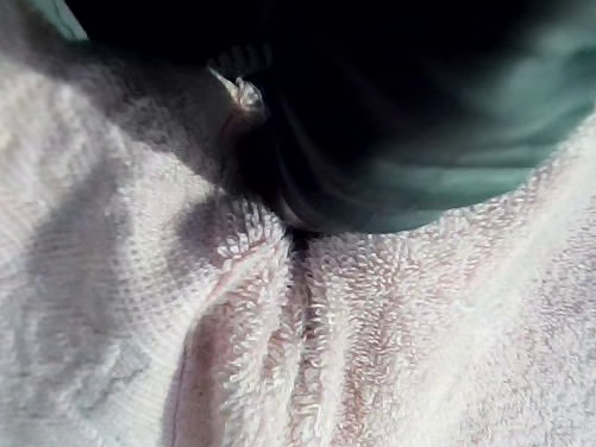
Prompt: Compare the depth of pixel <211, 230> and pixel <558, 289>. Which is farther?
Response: pixel <558, 289>

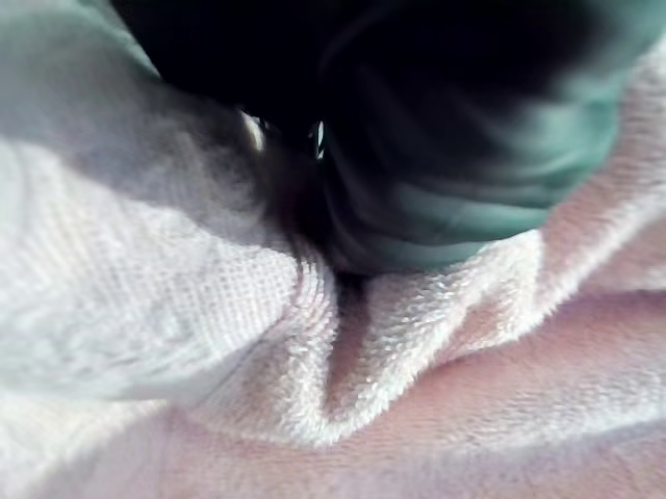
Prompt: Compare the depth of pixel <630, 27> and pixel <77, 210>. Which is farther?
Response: pixel <77, 210>

